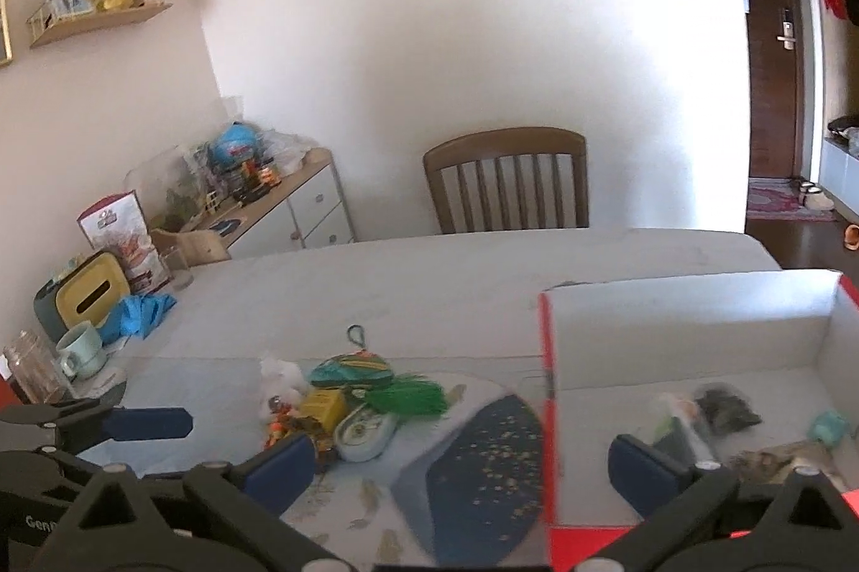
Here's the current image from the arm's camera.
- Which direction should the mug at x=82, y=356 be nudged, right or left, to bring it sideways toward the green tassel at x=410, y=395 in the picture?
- right
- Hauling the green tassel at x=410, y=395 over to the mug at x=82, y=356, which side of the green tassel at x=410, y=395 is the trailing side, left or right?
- right
